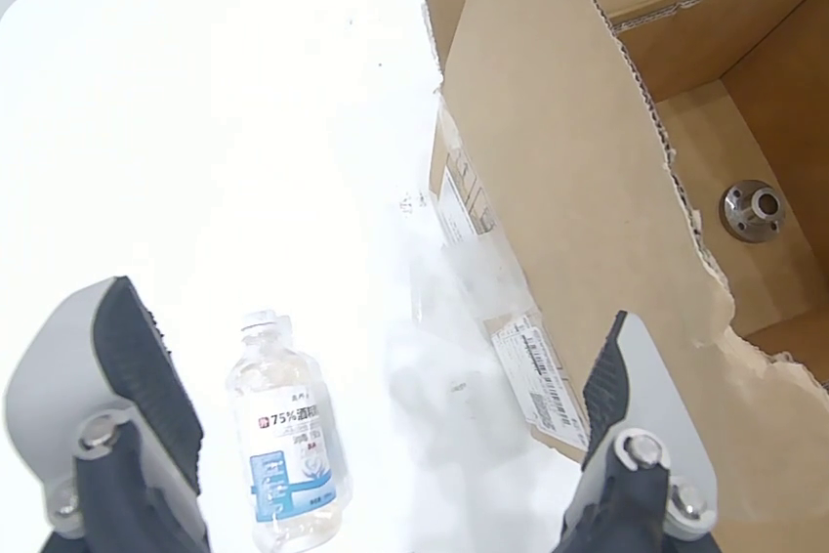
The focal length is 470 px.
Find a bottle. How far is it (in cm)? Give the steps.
Location: (287, 446)
Endpoints: (266, 309), (308, 549)
Span in the image = √((308 - 266)² + (549 - 309)²) = 244 px
True span ≈ 17.9 cm
Depth = focal length · true span / span in the image = 470 · 17.9 / 244 = 34.5 cm
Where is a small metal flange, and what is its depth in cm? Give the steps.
Location: (752, 214)
Endpoints: (719, 212), (785, 212)
Span in the image = 785 - 719 = 66 px
True span ≈ 5.9 cm
Depth = focal length · true span / span in the image = 470 · 5.9 / 66 = 42.0 cm
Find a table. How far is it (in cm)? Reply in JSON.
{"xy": [163, 116], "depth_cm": 44.6}
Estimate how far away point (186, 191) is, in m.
0.43
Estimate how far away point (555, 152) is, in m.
0.17
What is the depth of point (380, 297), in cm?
41.4
